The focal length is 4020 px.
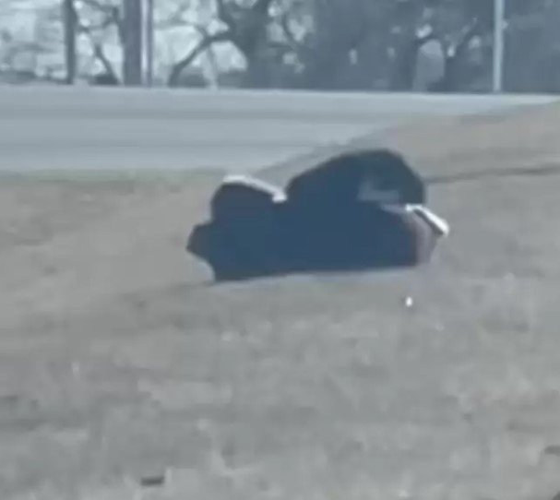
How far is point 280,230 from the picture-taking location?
17439 mm

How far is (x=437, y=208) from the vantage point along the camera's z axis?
1942 centimetres

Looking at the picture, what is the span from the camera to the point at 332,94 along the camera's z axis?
47.8 meters

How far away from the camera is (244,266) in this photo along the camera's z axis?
1740cm

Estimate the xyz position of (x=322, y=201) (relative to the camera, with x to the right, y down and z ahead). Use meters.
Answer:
(0.18, -0.21, 17.42)

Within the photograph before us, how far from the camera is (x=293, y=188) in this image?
17.6 m

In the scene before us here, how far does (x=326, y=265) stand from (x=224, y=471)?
533 cm

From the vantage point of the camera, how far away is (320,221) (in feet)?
57.1

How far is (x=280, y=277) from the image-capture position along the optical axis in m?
17.1

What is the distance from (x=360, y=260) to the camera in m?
17.3

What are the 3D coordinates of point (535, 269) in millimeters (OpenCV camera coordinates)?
(1093, 85, 17202)

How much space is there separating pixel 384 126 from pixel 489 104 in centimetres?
785

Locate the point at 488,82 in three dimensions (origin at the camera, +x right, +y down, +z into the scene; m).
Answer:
(4.14, -3.32, 79.81)

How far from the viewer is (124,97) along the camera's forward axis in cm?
4080
